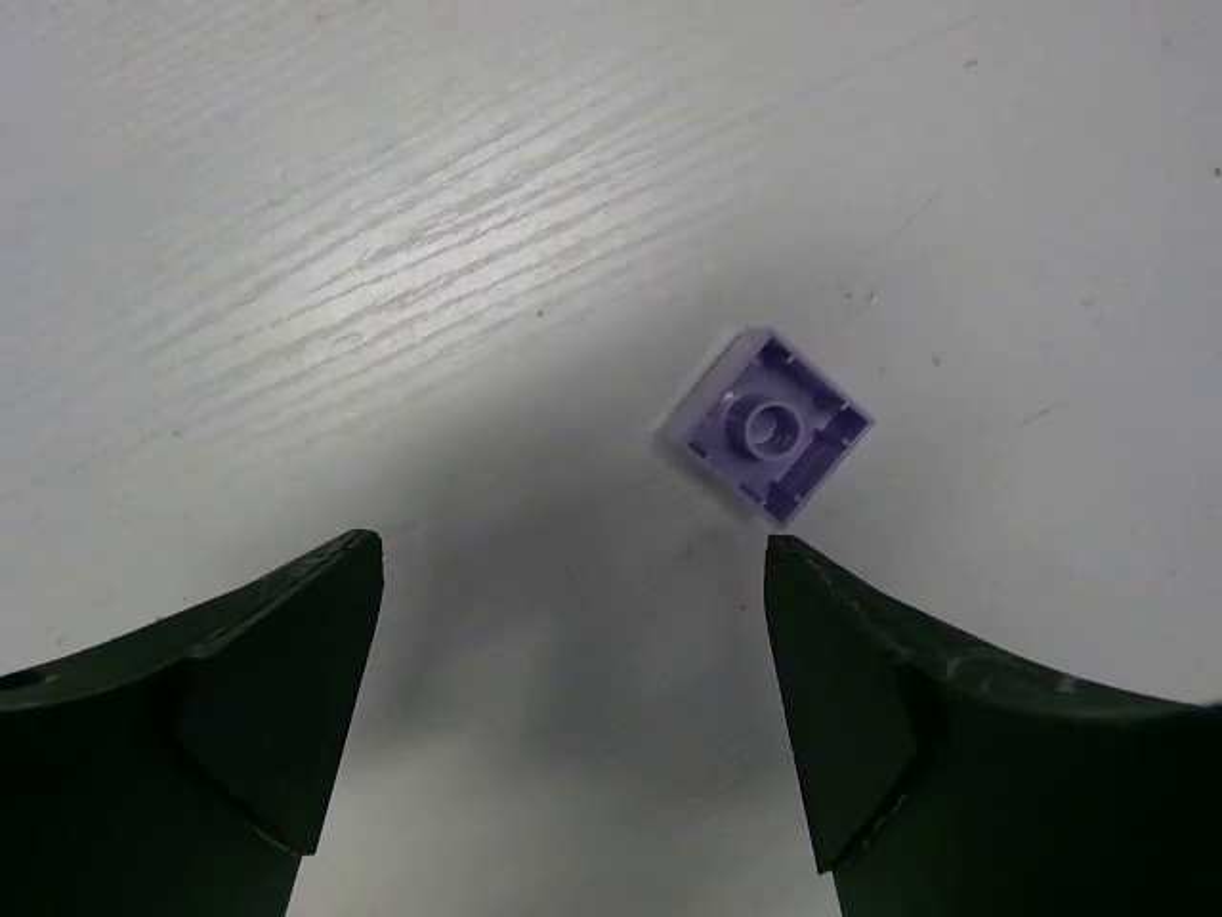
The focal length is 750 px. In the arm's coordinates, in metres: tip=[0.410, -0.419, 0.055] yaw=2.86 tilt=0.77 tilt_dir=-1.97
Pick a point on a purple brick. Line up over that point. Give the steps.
Purple brick: pixel (760, 421)
Going straight down, the gripper lands at: (560, 518)
Error right in the image ≈ 0.043 m
Error up in the image ≈ 0.025 m
Image right, in the arm's axes = (cos(yaw), sin(yaw)) = (cos(2.86), sin(2.86)) = (-0.961, 0.278)
Image up, in the arm's axes = (-sin(yaw), cos(yaw)) = (-0.278, -0.961)
Move = error right × image right + error up × image up = 0.043 × (-0.961, 0.278) + 0.025 × (-0.278, -0.961) = (-0.048, -0.012) m
New position = tip + move = (0.410, -0.419) + (-0.048, -0.012) = (0.362, -0.431) m
Length of the move = √((-0.048)² + (-0.012)²) = 0.049 m
Lined up to begin with (within 0.02 m)? 0.049 ≥ 0.02, so no
